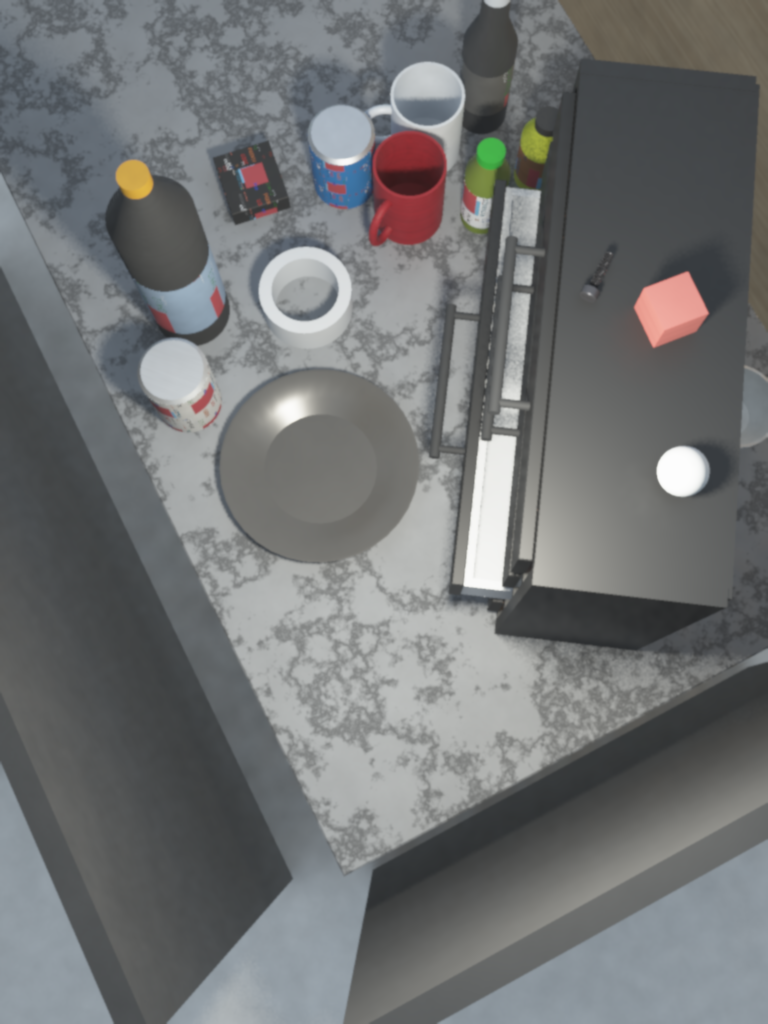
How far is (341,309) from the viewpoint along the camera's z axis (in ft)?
4.156

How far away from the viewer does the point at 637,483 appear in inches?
36.04

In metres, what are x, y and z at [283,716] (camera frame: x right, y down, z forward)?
(-0.108, 0.219, 1.217)

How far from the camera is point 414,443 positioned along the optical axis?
1.259m

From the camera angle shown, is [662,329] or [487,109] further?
[487,109]

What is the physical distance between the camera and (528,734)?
121.1 centimetres

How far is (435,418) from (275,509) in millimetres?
226

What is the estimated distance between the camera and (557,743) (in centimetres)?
120.9

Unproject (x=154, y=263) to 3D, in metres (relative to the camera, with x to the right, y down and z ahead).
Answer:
(-0.221, -0.239, 1.093)

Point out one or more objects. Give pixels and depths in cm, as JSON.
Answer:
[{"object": "ball", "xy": [683, 471], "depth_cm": 87.8}, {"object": "box", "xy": [252, 182], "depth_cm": 132.3}]

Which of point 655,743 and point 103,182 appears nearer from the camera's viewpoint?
point 103,182

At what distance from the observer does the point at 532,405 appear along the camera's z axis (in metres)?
0.952

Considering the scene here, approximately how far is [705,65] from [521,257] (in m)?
0.514

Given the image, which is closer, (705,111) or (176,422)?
(705,111)

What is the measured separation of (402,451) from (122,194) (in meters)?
0.411

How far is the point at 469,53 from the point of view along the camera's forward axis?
1231mm

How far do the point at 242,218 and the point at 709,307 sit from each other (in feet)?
1.992

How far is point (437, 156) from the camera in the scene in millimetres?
1258
